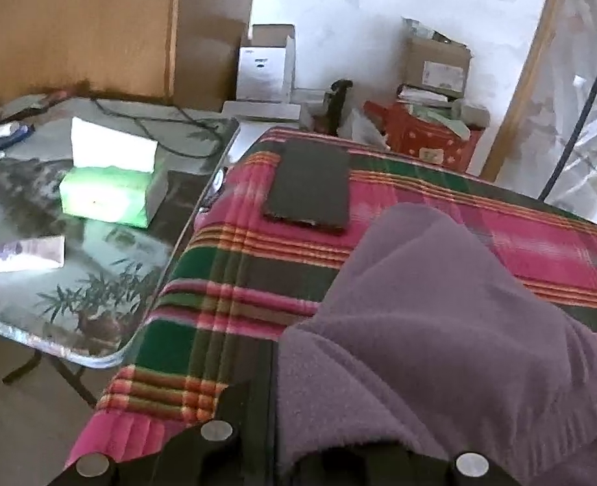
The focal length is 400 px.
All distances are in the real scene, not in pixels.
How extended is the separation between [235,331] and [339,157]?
26.9 centimetres

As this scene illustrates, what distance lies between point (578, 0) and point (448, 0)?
2.212ft

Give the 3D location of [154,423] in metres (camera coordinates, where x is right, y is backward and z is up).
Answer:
(-0.082, -0.201, -0.103)

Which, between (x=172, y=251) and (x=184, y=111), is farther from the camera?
(x=184, y=111)

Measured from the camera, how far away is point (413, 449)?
0.074 m

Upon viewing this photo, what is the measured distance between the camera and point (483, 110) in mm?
1074

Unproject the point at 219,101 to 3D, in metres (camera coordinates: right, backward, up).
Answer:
(-0.254, -1.213, 0.457)

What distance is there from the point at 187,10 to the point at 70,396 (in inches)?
38.72

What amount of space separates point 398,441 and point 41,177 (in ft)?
2.172

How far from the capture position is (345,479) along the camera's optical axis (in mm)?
70

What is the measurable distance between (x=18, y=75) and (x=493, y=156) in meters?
1.637

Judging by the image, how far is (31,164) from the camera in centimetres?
57.2

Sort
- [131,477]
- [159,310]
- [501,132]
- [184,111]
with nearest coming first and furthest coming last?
[131,477]
[159,310]
[184,111]
[501,132]

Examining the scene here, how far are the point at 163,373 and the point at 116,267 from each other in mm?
264

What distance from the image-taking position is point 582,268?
40.5cm

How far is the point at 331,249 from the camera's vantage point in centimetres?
34.1

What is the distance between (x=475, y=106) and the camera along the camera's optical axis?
1.071 metres

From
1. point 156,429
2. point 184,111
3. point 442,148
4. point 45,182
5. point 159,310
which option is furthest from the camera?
point 442,148

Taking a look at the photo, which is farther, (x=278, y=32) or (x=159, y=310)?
(x=278, y=32)

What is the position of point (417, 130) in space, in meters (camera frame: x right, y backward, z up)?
(0.348, -1.091, 0.326)

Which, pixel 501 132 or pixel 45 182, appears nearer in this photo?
pixel 45 182

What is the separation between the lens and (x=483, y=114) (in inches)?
42.45

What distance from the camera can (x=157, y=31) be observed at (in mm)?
772
